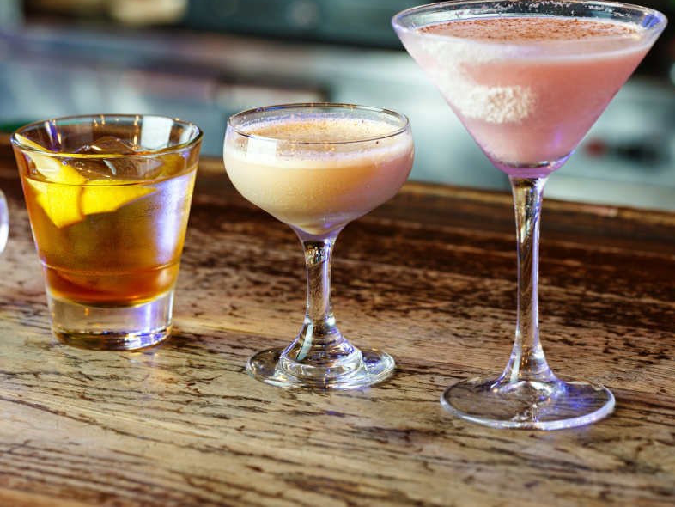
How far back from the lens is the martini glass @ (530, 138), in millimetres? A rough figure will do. 643 mm
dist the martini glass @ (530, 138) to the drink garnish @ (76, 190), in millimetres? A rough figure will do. 207 mm
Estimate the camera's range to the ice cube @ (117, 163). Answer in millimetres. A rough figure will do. 701 mm
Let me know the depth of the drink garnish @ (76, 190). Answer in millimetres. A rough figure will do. 704 mm
